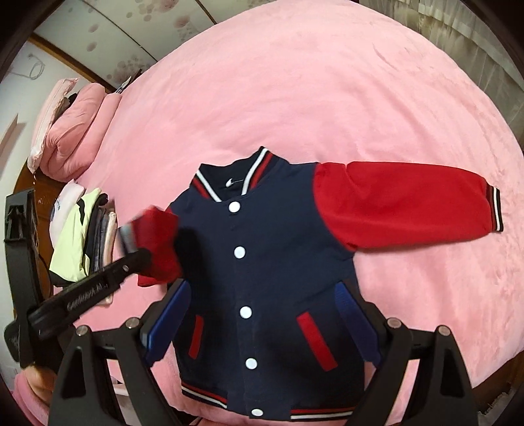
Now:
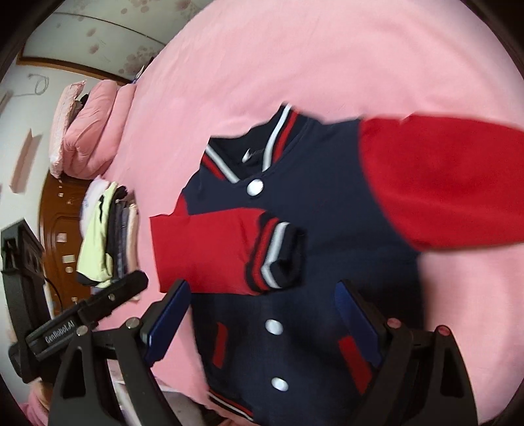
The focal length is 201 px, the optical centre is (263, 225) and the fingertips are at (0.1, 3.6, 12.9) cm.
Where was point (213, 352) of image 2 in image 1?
[189, 344]
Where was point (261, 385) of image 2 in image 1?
[236, 373]
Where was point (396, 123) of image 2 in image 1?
[341, 166]
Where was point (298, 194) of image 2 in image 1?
[267, 214]
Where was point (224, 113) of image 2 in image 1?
[212, 144]
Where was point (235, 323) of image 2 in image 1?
[211, 316]
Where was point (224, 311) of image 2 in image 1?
[202, 305]
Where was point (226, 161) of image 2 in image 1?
[212, 185]
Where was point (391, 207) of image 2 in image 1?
[331, 223]
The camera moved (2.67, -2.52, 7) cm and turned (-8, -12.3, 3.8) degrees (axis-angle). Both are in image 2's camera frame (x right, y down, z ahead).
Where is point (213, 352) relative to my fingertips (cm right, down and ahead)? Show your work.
In image 1: (189, 344)
Lens distortion: large, but it mostly cancels out here
With the camera's turn undone = (189, 344) rotated by (8, 12.3, -3.8) degrees = (244, 307)
Parallax in y = 307 - 352 = -45 px
Pixels from centre = 307 - 225 = 82 px
Depth = (focal length * move down - pixels from centre * move ahead) / parallax = (201 * (-2.52) - 82 * 7) / (-45) = (-506.52 - 574) / (-45) = -1080.52 / (-45) = 24.0 cm
Right of the camera ≈ -7.2 cm
Down from the camera ≈ 18.3 cm
Offset = (right, down, depth) - fingertips = (-7.2, 18.3, 24.0) - (0.1, 3.6, 12.9) = (-7.3, 14.7, 11.1) cm
If I closed now, would that point be between the fingertips? no
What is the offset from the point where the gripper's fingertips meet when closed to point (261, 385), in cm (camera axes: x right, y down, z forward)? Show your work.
In image 1: (236, 373)
Lens distortion: too large to triangulate
Depth by eye ≈ 18.9 cm
Right of the camera ≈ -0.2 cm
Down from the camera ≈ 19.8 cm
Offset = (right, down, depth) - fingertips = (-0.2, 19.8, 18.9) - (0.1, 3.6, 12.9) = (-0.3, 16.2, 6.0) cm
If I closed now, would that point be between the fingertips? no
